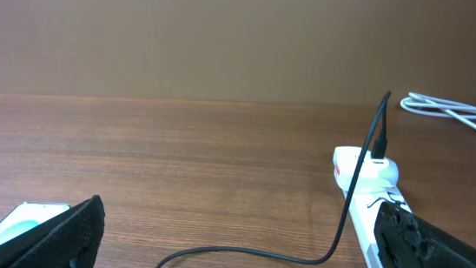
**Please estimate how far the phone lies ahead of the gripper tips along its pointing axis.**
17.1 cm ahead.

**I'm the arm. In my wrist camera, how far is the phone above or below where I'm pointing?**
Nudge it 17.3 cm down.

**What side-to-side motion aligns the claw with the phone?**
From here, 24.6 cm to the left.

